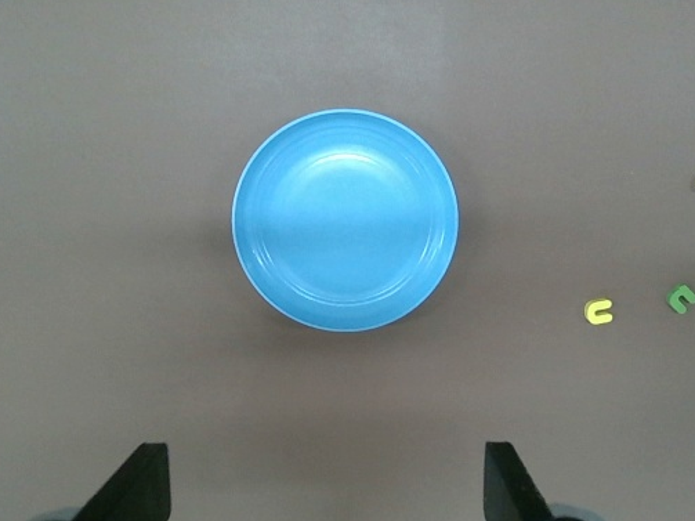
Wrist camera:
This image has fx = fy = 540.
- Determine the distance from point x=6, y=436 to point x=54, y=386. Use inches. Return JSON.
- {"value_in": 2.9}
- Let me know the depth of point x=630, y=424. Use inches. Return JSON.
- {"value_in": 21.5}
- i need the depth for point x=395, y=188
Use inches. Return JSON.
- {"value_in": 18.7}
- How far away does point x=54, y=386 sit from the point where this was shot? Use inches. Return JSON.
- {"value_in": 20.4}
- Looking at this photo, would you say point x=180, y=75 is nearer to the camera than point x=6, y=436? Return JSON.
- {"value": true}
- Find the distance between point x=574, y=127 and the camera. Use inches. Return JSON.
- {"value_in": 18.6}
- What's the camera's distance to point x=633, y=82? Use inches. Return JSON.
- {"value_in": 18.3}
